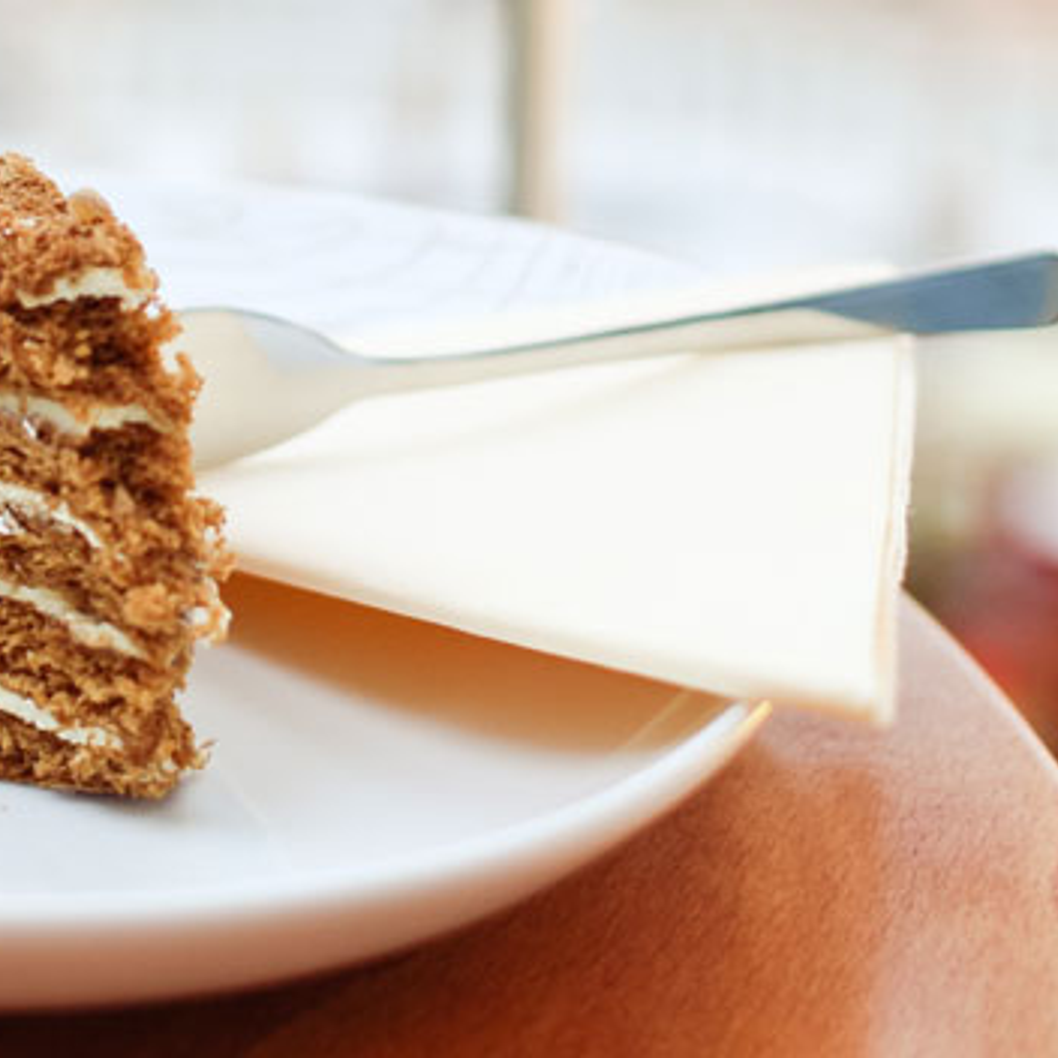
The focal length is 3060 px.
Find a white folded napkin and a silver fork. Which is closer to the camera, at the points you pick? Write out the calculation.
White folded napkin: pixel (620, 506), depth ≈ 36.4 cm
Silver fork: pixel (335, 377), depth ≈ 40.1 cm
Comparison: 36.4 < 40.1
Closer: white folded napkin
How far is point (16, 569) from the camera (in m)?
0.370
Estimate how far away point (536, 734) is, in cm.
33.9
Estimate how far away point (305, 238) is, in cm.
47.1
